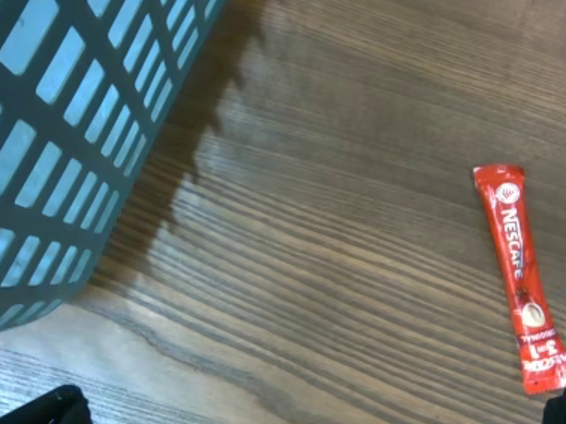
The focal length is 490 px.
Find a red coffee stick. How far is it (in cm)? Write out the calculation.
Location: (550, 373)
Endpoints: (499, 165), (552, 388)
Span in pixels = √((552 - 499)² + (388 - 165)²) = 229 px
Actual span ≈ 15.2 cm
Depth = focal length × actual span / span in pixels = 490 × 15.2 / 229 = 32.5 cm
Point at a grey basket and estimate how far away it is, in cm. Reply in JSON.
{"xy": [17, 65], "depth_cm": 14.9}
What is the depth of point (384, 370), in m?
0.317
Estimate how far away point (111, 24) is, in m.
0.191
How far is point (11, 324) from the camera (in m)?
0.228
